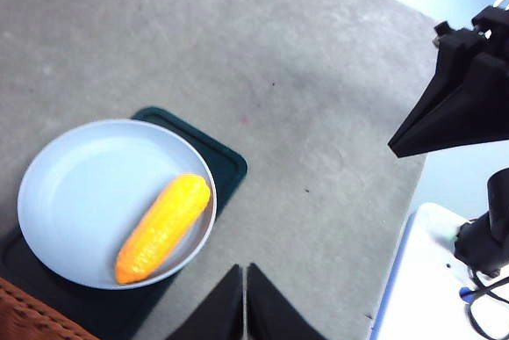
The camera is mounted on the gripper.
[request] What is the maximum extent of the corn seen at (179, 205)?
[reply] 14.1 centimetres or so.
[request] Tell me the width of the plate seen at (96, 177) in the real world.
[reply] 20.4 centimetres
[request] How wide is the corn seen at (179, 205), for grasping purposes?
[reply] It's about 4.6 centimetres across.
